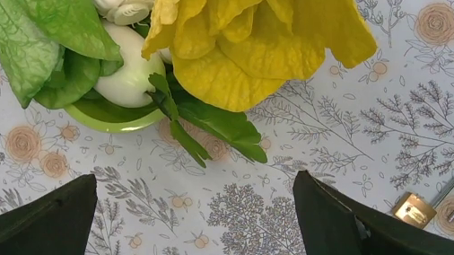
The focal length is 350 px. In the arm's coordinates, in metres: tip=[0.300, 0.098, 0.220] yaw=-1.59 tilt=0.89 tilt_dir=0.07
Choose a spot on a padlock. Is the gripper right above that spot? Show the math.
Padlock: at (416, 213)
Where the gripper would land: (220, 157)
Offset right in the image ≈ 0.182 m
Offset up in the image ≈ -0.051 m
Image right, in the arm's axes = (cos(yaw), sin(yaw)) = (cos(-1.59), sin(-1.59)) = (-0.019, -1.000)
Image up, in the arm's axes = (-sin(yaw), cos(yaw)) = (1.000, -0.019)
Move = offset right × image right + offset up × image up = 0.182 × (-0.019, -1.000) + (-0.051) × (1.000, -0.019) = (-0.054, -0.181) m
Target = tip + move = (0.300, 0.098) + (-0.054, -0.181) = (0.246, -0.083) m
Distance to move = √((-0.054)² + (-0.181)²) = 0.189 m
Lined up (within 0.02 m)? 0.189 ≥ 0.02, so no
